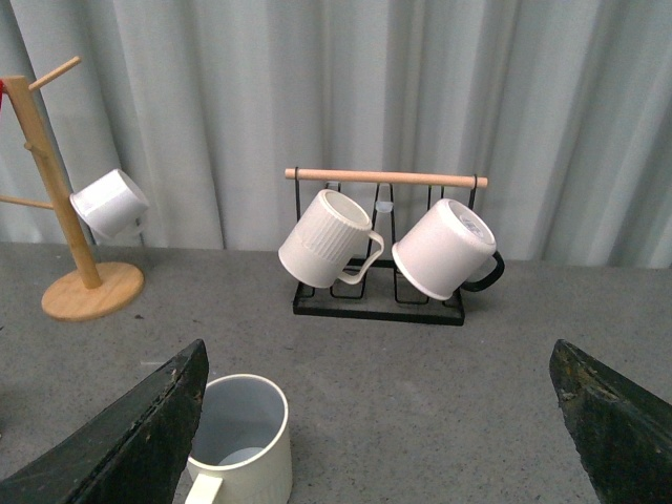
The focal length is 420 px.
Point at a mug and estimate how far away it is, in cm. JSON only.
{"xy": [332, 228], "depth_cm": 47.4}
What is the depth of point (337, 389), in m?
0.451
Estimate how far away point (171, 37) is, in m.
0.535
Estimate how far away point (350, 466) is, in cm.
37.3
